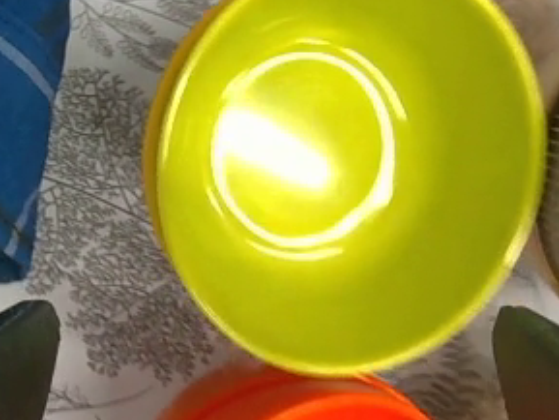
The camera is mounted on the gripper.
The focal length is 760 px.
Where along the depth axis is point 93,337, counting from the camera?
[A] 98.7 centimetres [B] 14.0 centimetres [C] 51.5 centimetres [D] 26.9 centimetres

D

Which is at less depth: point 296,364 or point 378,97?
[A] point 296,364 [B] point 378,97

A

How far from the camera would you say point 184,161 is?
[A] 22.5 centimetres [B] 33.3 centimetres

A

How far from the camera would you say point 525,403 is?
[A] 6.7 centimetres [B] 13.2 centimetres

B

